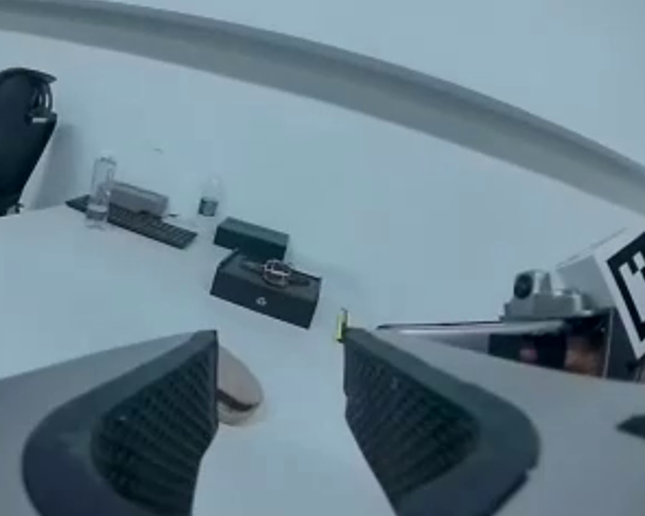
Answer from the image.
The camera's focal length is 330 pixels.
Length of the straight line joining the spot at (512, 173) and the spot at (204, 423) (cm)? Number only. 131.4
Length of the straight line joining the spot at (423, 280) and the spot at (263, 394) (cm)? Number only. 90.8
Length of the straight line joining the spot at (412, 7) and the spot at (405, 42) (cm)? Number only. 12.8
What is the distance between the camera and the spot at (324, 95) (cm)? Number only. 105.0
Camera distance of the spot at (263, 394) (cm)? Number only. 46.9
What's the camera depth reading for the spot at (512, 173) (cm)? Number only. 113.3
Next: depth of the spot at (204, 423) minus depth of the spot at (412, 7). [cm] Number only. -72.8
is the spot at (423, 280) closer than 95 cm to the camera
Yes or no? No
